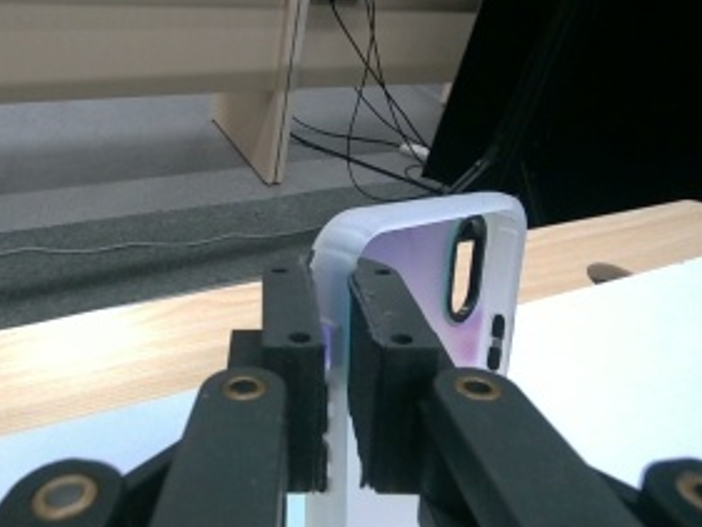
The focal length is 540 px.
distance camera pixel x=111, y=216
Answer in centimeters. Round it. The depth is 150 cm.
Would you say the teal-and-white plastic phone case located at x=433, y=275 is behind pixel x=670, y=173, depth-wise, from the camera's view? no
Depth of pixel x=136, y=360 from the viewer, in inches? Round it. Approximately 13 in.
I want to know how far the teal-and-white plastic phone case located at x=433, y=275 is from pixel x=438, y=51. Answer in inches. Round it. Around 69 in.
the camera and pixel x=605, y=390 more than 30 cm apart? yes
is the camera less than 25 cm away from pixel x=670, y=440 no
